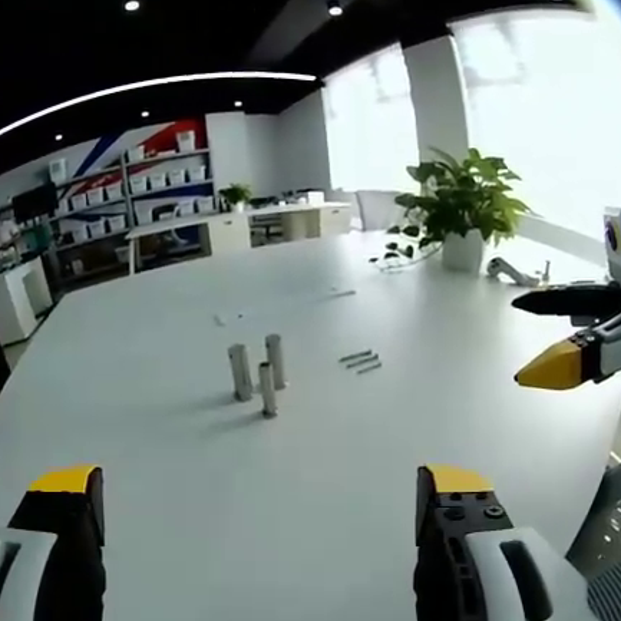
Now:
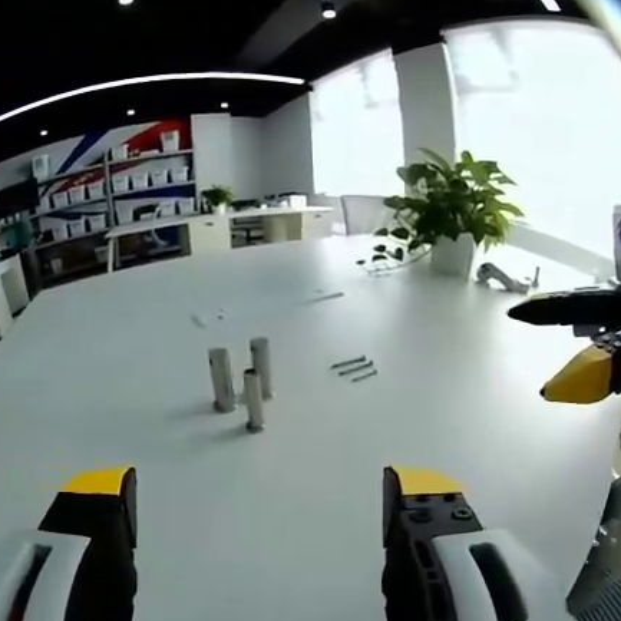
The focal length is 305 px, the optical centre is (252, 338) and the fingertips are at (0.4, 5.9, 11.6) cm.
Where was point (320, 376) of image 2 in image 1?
[331, 369]
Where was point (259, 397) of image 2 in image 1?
[272, 387]
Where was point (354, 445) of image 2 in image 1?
[362, 435]
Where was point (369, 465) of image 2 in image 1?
[376, 453]
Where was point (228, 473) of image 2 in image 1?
[243, 462]
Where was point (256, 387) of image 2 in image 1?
[269, 379]
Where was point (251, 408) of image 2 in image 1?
[265, 397]
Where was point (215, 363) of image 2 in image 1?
[235, 357]
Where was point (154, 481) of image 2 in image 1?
[168, 471]
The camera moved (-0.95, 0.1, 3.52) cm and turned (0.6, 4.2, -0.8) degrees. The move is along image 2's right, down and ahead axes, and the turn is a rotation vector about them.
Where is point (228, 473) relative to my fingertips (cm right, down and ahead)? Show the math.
Match in image 1: (243, 462)
Lens distortion: too large to triangulate
Depth: about 23.5 cm
Right of the camera: about -2.0 cm
Down from the camera: about 11.3 cm
From the fingertips = (right, down, depth) - fingertips = (-2.0, 11.3, 23.5) - (0.4, 5.9, 11.6) = (-2.4, 5.4, 11.9) cm
Would the fingertips close on that exact spot? no
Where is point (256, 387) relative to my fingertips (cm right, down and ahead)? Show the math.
Match in image 1: (269, 379)
Lens distortion: small
With the camera's turn undone = (269, 379) rotated by (-0.6, -4.2, 0.8) degrees = (246, 382)
Parallax in x = 246 - 256 = -10 px
Pixels from centre = 246 - 252 = -6 px
Depth = (focal length * move right - pixels from centre * move ahead) / parallax = (305 * (-0.95) - (-6) * 3.52) / (-10) = (-289.75 - (-21.12)) / (-10) = -268.63 / (-10) = 26.9 cm
Right of the camera = (x - centre x) * depth / focal length = (256 - 252) * 26.9 / 305 = 0.4 cm
Down from the camera = (y - centre y) * depth / focal length = (387 - 338) * 26.9 / 305 = 4.3 cm
From the fingertips = (right, down, depth) - fingertips = (0.4, 4.3, 26.9) - (0.4, 5.9, 11.6) = (0.0, -1.6, 15.3) cm
Would the fingertips close on that exact spot? no
